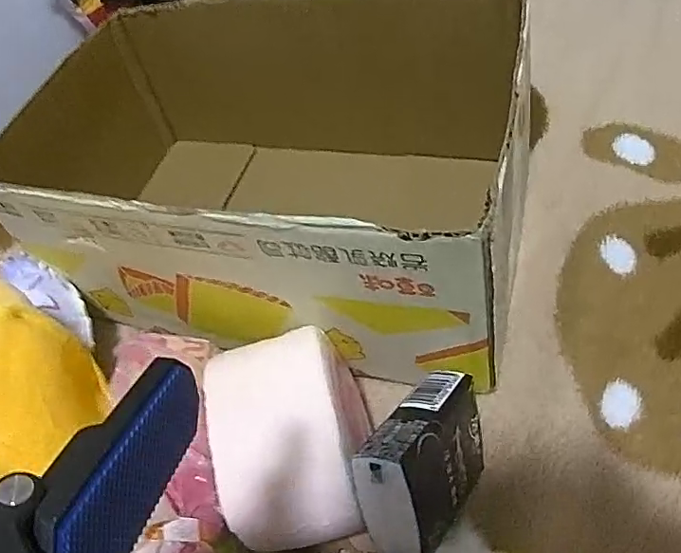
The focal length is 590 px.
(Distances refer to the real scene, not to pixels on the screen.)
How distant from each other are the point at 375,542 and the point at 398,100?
0.724 feet

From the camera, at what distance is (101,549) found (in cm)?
7.6

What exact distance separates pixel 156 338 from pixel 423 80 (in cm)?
18.2

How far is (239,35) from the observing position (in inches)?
11.81

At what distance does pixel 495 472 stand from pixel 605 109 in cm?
24.7

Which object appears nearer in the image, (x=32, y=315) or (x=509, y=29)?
(x=32, y=315)

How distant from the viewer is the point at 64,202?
212 mm

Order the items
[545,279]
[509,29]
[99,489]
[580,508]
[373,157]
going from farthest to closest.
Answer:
[373,157]
[545,279]
[509,29]
[580,508]
[99,489]

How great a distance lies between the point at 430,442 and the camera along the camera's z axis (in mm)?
182

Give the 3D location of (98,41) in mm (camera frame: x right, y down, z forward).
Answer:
(-148, -131, 305)

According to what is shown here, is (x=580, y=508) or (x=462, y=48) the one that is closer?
(x=580, y=508)

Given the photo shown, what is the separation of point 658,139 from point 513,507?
237 mm

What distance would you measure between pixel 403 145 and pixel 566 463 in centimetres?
19.8

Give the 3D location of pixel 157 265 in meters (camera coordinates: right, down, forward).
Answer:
(-0.075, -0.003, 0.233)

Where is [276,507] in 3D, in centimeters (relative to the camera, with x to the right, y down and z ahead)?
(-2.4, 8.0, 19.1)

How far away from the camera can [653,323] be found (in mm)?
243

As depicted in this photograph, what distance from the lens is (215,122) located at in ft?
1.20

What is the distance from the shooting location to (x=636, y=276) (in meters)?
0.26

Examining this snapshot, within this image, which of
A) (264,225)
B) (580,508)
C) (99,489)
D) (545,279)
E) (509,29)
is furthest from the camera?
(545,279)

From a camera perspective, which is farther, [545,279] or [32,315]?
[545,279]

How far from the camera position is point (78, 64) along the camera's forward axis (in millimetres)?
296

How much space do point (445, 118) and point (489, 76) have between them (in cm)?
3.9

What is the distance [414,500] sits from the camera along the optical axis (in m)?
0.17
